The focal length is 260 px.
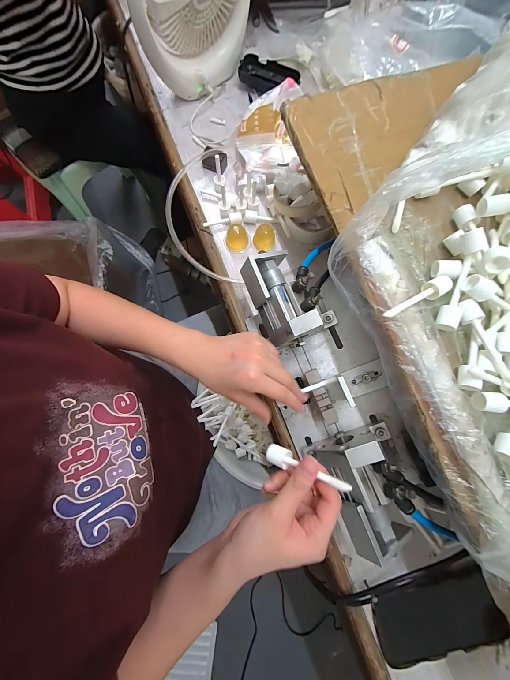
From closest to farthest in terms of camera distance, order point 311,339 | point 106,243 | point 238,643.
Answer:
1. point 311,339
2. point 106,243
3. point 238,643

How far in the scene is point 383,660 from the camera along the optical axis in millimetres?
334

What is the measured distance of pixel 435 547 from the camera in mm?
360

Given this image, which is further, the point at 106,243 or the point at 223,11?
the point at 106,243

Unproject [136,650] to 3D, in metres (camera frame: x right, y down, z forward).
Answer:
(-0.105, 0.276, 0.231)

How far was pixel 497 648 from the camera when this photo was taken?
13.24 inches

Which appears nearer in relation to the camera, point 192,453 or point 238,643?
point 192,453

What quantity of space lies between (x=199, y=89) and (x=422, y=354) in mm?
584

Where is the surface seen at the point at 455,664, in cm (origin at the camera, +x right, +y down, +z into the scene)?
(25.3, 41.0, 33.0)

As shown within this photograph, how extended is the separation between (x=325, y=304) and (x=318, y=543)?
27.2cm

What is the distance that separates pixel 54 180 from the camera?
2.696ft

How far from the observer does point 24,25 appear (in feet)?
1.71

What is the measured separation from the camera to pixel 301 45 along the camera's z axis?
0.48 metres

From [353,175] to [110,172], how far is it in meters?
1.44

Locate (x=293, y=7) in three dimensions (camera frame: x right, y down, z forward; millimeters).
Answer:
(79, -692, 543)

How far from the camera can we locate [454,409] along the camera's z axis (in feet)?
0.77

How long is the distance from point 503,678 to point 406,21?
961 millimetres

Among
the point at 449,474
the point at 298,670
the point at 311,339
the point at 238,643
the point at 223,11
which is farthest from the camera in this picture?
the point at 298,670

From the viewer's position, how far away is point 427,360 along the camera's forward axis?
0.790 ft

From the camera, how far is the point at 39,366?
0.21 m

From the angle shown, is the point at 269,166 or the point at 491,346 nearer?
the point at 491,346

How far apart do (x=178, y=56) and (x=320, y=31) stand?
257 mm

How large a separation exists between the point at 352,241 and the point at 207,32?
1.621ft
